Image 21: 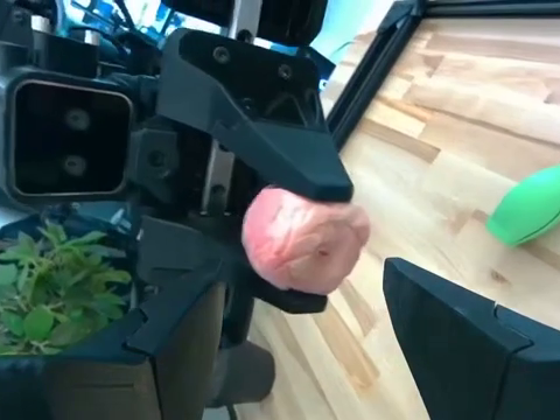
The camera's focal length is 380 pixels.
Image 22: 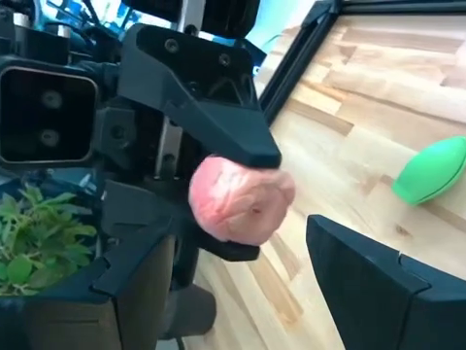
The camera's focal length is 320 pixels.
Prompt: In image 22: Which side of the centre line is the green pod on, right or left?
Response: right

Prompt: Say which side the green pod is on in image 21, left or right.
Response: right

